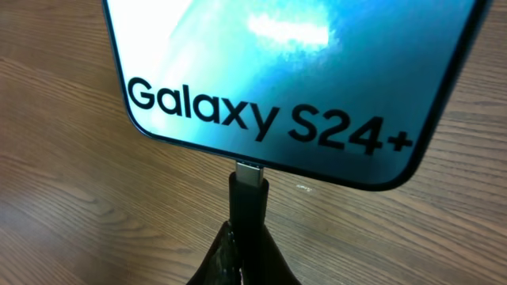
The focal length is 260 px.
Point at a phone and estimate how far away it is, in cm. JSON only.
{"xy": [298, 87], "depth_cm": 5.4}
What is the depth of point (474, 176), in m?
0.259
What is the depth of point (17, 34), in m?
0.508
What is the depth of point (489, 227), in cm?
25.1
